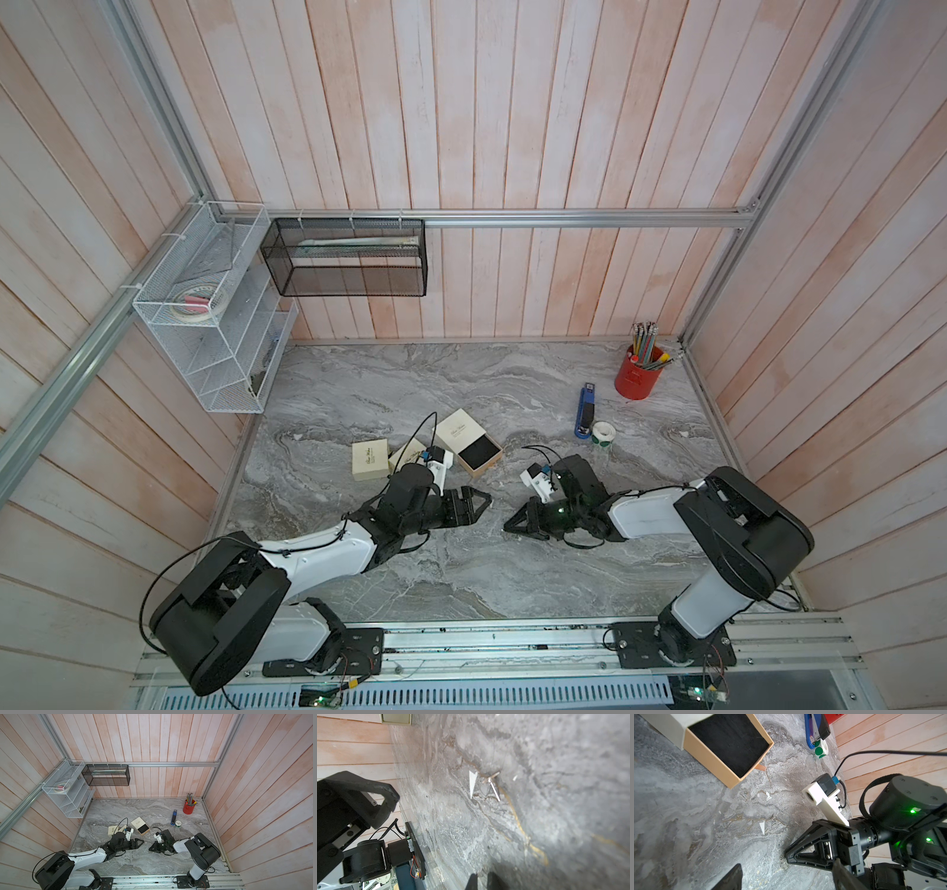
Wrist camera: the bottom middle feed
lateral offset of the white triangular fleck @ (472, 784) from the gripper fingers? 0.009 meters to the left
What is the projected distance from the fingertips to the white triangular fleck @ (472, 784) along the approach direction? approximately 0.029 meters
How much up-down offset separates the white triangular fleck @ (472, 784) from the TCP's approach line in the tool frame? 0.056 meters up
